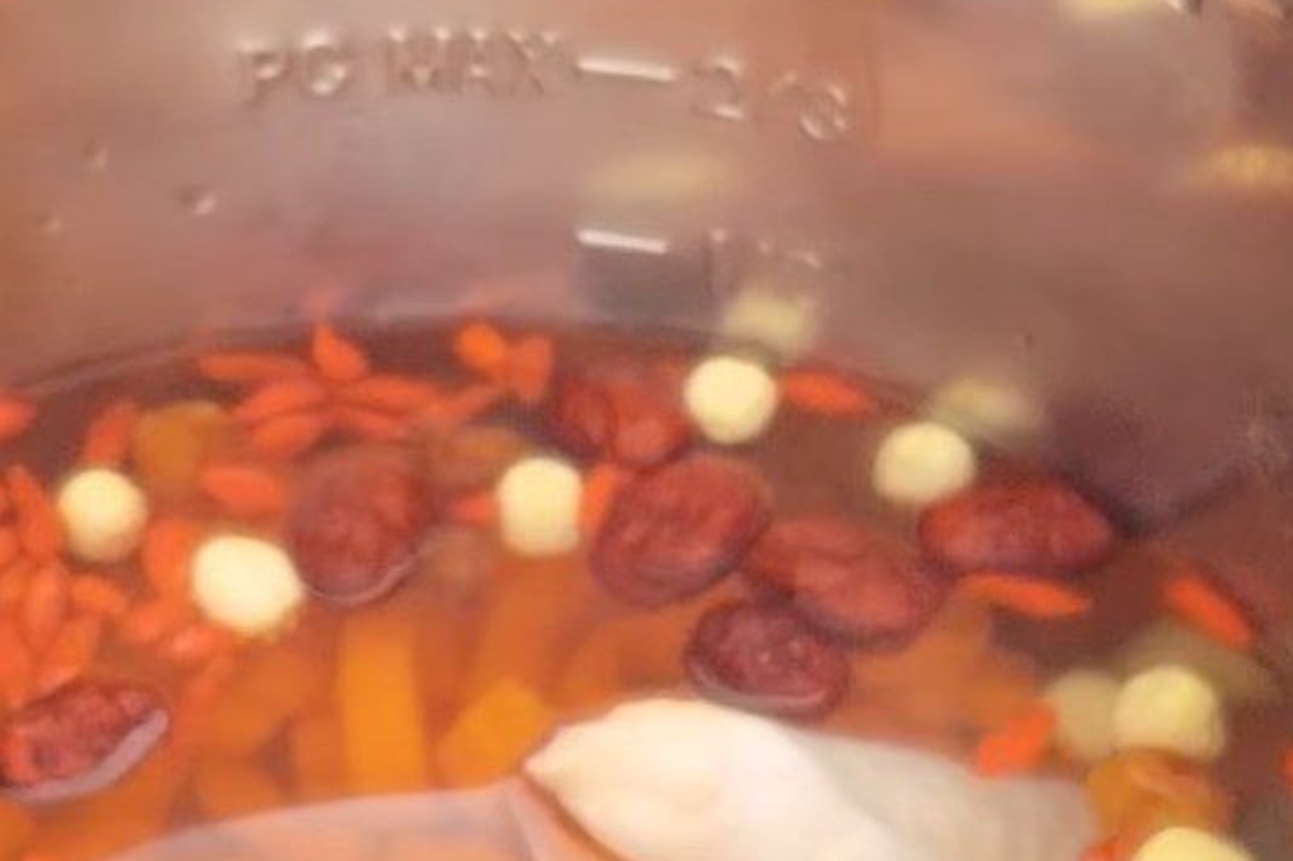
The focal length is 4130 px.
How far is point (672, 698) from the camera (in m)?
0.56
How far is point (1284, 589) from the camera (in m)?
0.56
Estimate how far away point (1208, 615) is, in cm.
56.8
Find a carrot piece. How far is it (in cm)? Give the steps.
Position in the image: (381, 703)
Edges: (372, 610), (391, 791)
Span in pixels = √((391 − 372)² + (791 − 610)²) = 182 px
True span ≈ 2.5 cm
Depth = focal length × true span / span in pixels = 4130 × 2.5 / 182 = 56.7 cm
